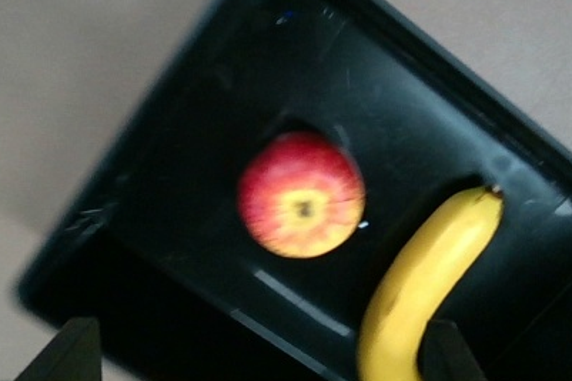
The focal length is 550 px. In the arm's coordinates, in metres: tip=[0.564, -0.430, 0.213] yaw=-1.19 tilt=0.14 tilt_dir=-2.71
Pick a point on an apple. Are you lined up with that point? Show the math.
Apple: pixel (300, 187)
Spot straight below the gripper: (276, 194)
Error right in the image ~ 0.013 m
Error up in the image ~ 0.005 m
Image right, in the arm's axes = (cos(yaw), sin(yaw)) = (cos(-1.19), sin(-1.19)) = (0.372, -0.928)
Image up, in the arm's axes = (-sin(yaw), cos(yaw)) = (0.928, 0.372)
Move = error right * image right + error up * image up = 0.013 * (0.372, -0.928) + 0.005 * (0.928, 0.372) = (0.009, -0.010) m
Goal = tip + move = (0.564, -0.430) + (0.009, -0.010) = (0.573, -0.440) m
Distance to move = sqrt(0.009**2 + (-0.010)**2) = 0.013 m
Lined up (within 0.02 m)? 0.013 < 0.02, so yes
